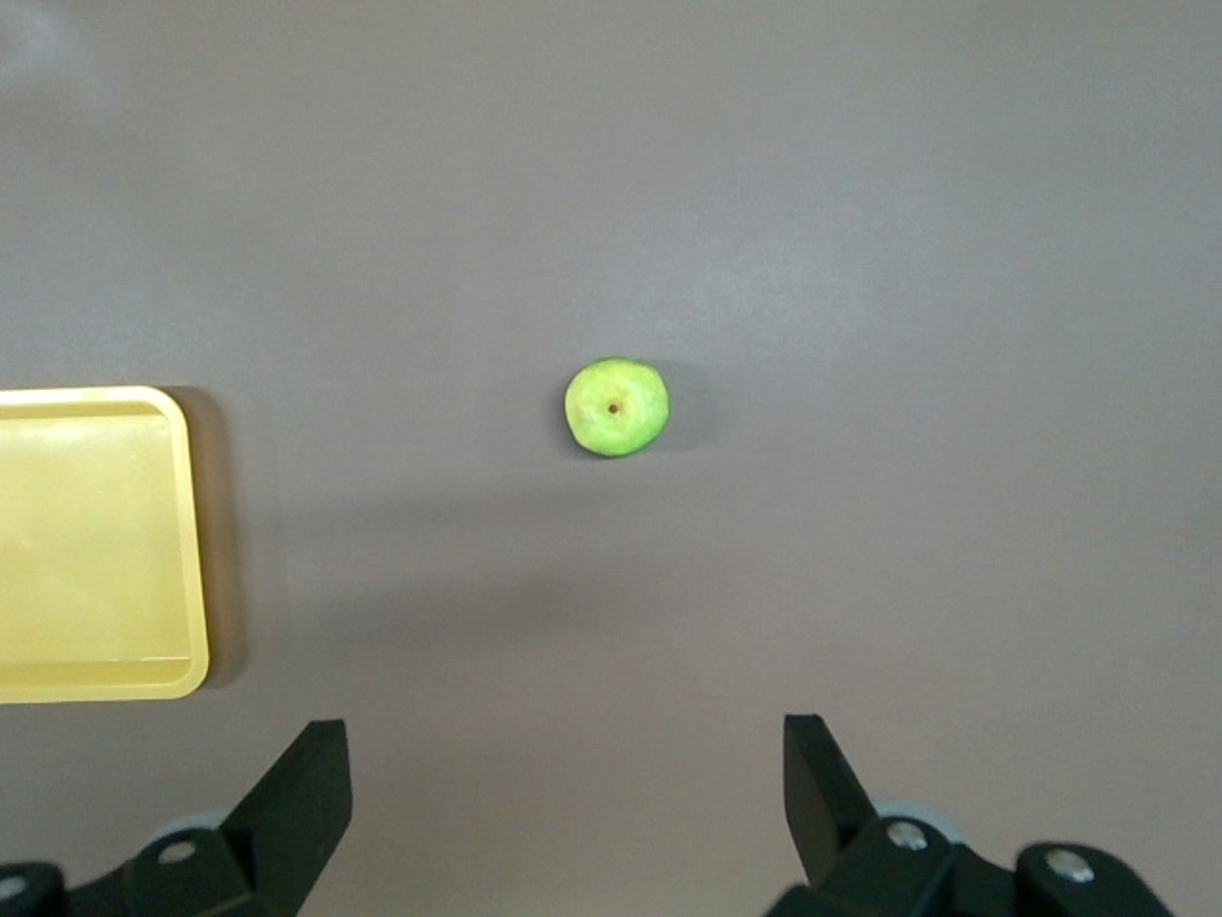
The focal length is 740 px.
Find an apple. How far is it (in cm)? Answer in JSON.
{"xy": [617, 402], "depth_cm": 55.0}
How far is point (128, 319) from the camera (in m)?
0.612
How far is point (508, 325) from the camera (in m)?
0.605
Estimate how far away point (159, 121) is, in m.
0.594
